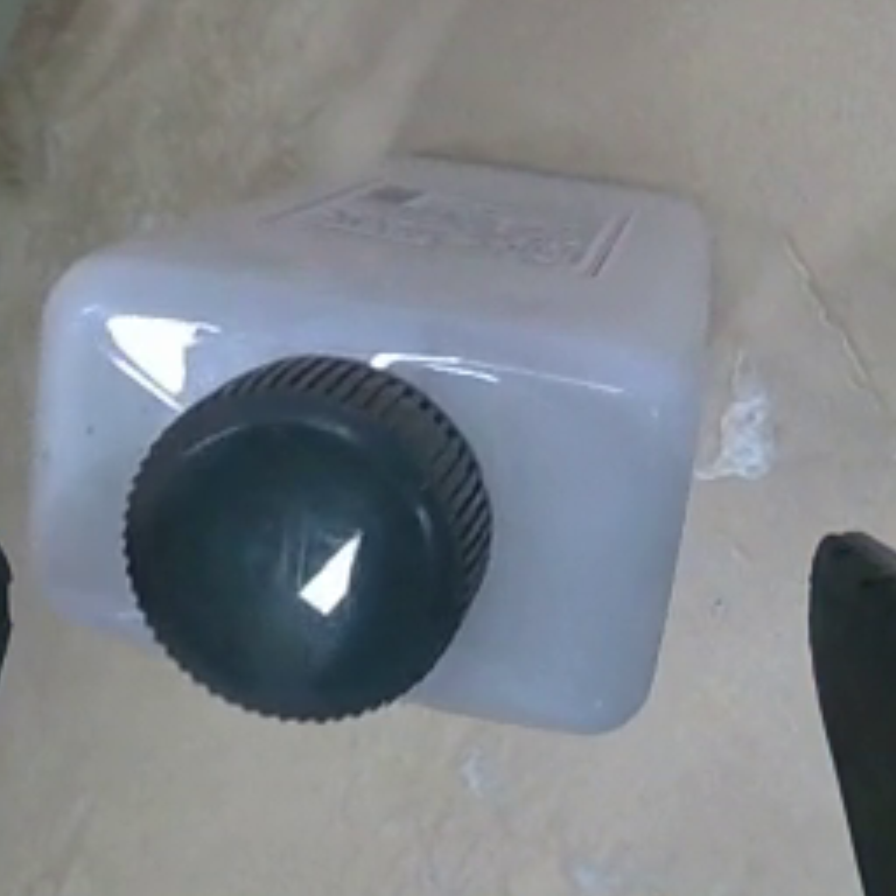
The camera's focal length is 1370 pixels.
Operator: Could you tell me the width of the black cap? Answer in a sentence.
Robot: The width of the black cap is 1.4 inches.
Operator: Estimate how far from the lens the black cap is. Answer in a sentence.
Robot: The range from the camera to the black cap is 5.1 inches.
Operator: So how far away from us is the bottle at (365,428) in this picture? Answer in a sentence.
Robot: The scene depth at the bottle at (365,428) is 5.1 inches.
